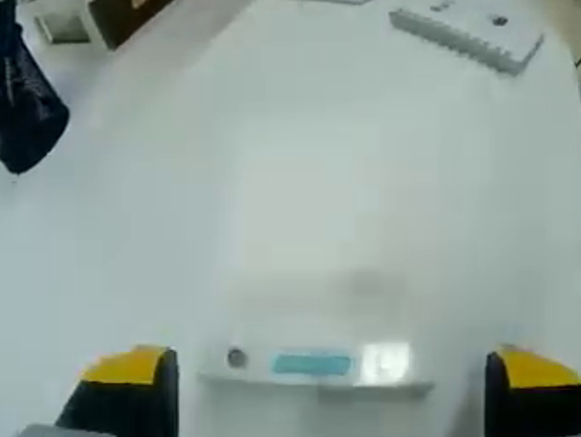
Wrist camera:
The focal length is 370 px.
**Let me know the depth of the spot at 75,321. (Unit: inches) Reply in plain English.**
Somewhere near 7.1 inches.

**Give the depth of the spot at 308,242 relative to the camera. (Unit: inches) Reply in plain English.**
7.0 inches or so.

**distance from camera to the spot at 153,21? (Unit: inches) Reply in plain English.**
Depth: 13.3 inches.

**What's the z-distance of the spot at 126,234 from the camera? (Unit: inches) Reply in plain English.**
I'd estimate 8.0 inches.

**What's the camera depth reading for the spot at 21,143? (Unit: inches) Reply in plain English.**
I'd say 9.5 inches.

**What is the distance between the camera and the spot at 122,82? (Unit: inches) Reply in plain English.**
11.3 inches or so.

**How far from the camera would you say the spot at 423,105 is? (Unit: inches) Reply in plain English.**
8.3 inches or so.

